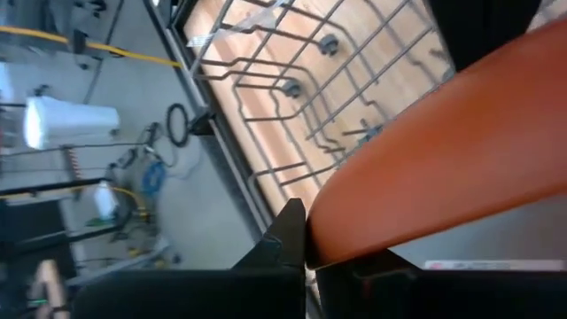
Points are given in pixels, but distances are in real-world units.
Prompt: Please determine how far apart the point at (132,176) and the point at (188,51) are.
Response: 2.37 m

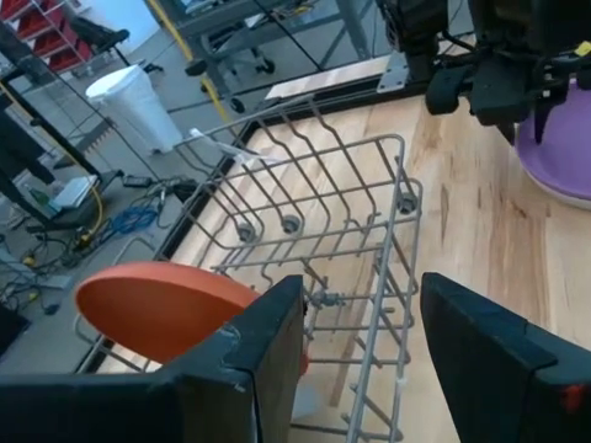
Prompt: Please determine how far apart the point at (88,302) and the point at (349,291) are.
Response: 0.26 m

